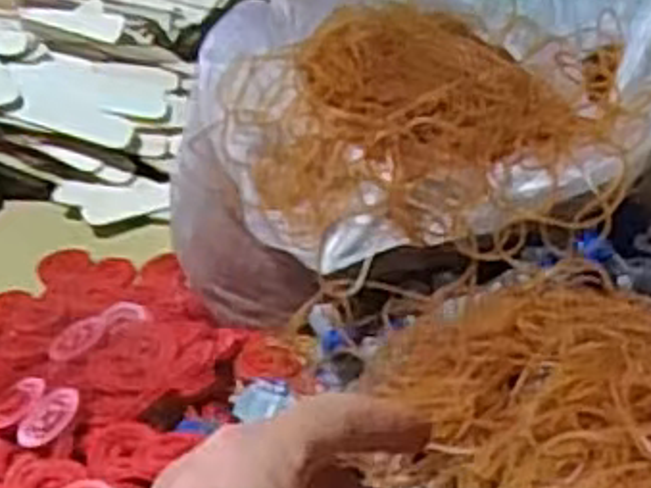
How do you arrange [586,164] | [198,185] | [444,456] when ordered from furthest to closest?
[198,185]
[586,164]
[444,456]

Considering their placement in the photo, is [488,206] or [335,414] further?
[488,206]

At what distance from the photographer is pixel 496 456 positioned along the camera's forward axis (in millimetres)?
400

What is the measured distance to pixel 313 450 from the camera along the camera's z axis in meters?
0.340

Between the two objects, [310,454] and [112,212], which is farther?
[112,212]

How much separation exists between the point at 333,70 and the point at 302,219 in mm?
78

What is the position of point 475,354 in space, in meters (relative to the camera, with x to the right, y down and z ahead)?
(0.058, 0.043, 0.441)

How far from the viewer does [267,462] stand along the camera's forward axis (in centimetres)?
32.0

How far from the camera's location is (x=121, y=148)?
2.512 feet

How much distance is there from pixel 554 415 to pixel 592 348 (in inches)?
1.19

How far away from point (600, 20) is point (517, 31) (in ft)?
0.165

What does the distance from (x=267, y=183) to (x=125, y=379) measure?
0.384 feet

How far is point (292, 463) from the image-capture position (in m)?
0.327

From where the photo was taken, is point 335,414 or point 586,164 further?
point 586,164

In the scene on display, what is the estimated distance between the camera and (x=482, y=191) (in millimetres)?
514

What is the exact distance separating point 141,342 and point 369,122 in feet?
0.551

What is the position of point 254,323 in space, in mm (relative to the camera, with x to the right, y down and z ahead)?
(-37, 42, 605)

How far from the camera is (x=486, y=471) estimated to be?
39.8 centimetres

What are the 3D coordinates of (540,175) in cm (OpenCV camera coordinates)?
(9.6, -3.0, 50.7)

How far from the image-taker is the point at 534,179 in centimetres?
50.7

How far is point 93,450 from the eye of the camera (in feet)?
1.644

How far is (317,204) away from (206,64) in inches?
5.21

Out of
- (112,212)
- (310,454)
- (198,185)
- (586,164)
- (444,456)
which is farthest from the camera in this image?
(112,212)
